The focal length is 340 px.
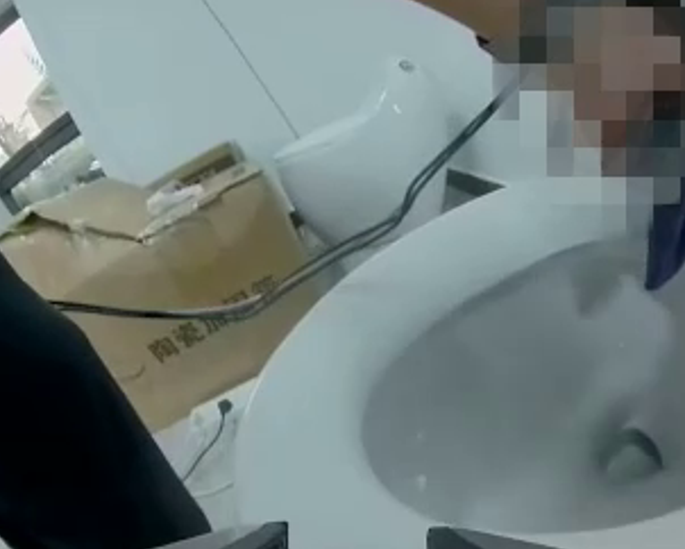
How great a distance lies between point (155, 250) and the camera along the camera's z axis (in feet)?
2.194

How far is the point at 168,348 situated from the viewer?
2.385 feet

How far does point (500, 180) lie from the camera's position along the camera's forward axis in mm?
1243

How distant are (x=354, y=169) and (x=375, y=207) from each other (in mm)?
151

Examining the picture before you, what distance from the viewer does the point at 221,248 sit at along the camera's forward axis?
2.335ft

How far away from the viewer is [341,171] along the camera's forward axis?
113.0cm

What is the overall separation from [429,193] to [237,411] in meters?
0.948

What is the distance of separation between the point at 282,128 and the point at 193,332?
1.187 m

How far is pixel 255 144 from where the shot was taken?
1.600m

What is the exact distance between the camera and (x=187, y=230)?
68.0cm

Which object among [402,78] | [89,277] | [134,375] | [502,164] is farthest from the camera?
[502,164]

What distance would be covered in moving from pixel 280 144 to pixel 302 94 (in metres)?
0.248

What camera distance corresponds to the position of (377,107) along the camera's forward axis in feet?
3.510

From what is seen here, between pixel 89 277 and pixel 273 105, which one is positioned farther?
pixel 273 105

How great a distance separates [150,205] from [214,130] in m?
0.812

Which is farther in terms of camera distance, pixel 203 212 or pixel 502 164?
pixel 502 164

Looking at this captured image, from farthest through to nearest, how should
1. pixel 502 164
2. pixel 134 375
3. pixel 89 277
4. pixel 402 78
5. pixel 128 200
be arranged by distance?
pixel 502 164
pixel 402 78
pixel 128 200
pixel 134 375
pixel 89 277

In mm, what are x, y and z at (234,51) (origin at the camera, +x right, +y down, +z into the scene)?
(-464, -987, 1413)

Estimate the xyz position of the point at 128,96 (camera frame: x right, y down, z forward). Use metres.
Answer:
(-0.921, -0.814, 1.361)

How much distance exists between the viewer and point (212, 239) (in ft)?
2.297

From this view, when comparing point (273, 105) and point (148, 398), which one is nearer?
point (148, 398)

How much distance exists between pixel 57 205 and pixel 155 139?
910 millimetres

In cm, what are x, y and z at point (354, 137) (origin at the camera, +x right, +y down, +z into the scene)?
(3.6, -43.1, 107.8)
